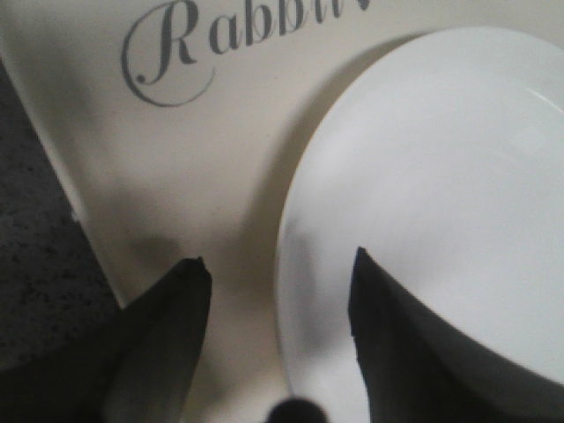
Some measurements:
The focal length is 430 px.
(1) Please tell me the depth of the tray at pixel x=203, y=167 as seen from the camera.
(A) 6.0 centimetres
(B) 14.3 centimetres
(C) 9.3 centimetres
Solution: B
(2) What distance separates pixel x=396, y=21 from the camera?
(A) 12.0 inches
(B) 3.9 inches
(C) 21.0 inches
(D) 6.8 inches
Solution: D
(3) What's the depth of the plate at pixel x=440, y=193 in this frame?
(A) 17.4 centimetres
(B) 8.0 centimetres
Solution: A
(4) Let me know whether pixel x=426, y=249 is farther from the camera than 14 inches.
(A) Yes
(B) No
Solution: B
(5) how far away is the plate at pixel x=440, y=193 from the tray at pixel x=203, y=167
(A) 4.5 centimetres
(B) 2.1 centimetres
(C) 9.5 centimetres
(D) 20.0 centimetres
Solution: C
